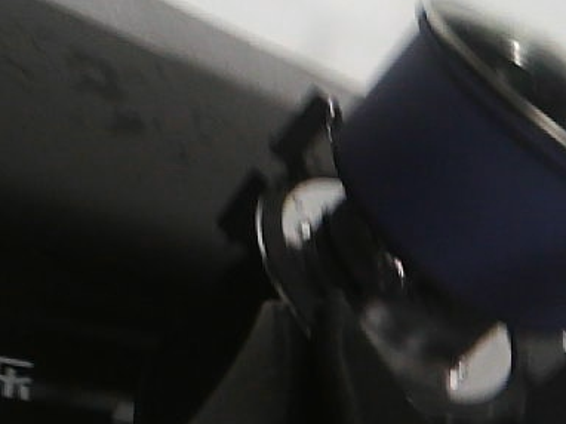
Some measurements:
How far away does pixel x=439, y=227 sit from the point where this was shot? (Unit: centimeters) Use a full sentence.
Measured from the camera, pixel x=439, y=227 is 31.2 cm away.
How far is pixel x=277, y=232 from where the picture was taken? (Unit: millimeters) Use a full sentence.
The z-distance from the camera to pixel x=277, y=232 is 390 mm.
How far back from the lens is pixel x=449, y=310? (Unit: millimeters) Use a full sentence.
Pixel x=449, y=310 has a depth from the camera of 357 mm.
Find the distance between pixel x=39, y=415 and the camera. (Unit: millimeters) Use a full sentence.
From the viewpoint of this photo, pixel x=39, y=415 is 253 mm away.
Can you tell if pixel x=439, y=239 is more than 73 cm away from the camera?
no
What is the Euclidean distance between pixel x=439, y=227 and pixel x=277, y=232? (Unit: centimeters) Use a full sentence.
Pixel x=439, y=227 and pixel x=277, y=232 are 10.4 cm apart.
